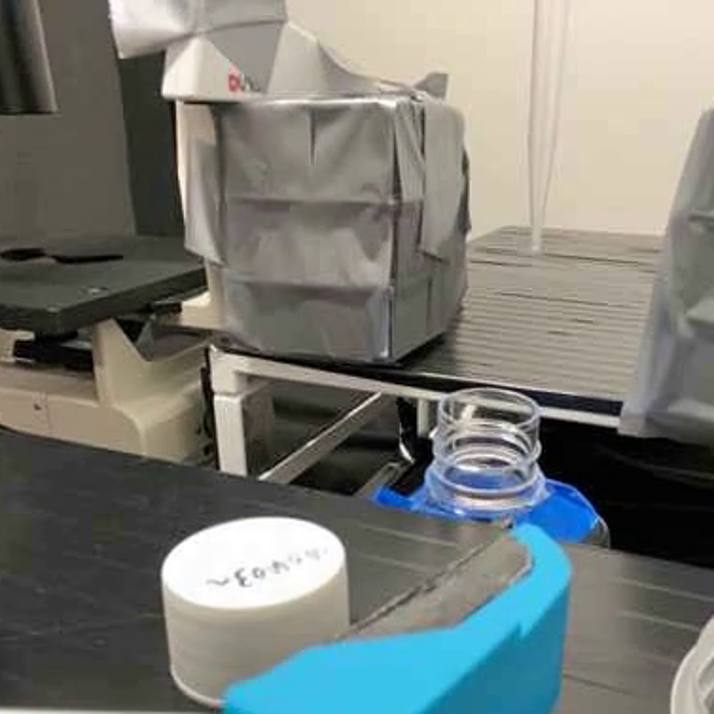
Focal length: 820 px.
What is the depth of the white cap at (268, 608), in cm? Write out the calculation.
Actual span ≈ 3.7 cm
Edge pixels: (165, 620), (348, 599)
Apparent span = √((348 − 165)² + (620 − 599)²) = 184 px
Distance = focal length × actual span ÷ apparent span = 820 × 3.7 ÷ 184 = 16.5 cm
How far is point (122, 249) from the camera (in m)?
0.504
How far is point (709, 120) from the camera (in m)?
0.275
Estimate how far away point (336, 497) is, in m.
0.262
